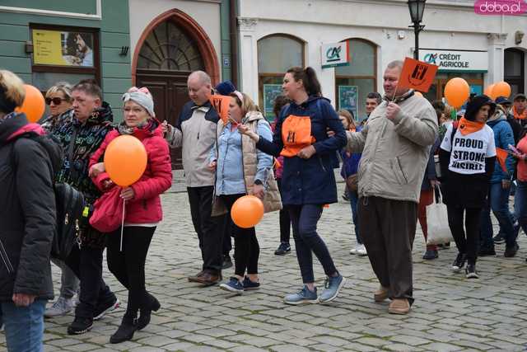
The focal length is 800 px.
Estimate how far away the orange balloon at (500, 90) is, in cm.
1225.8
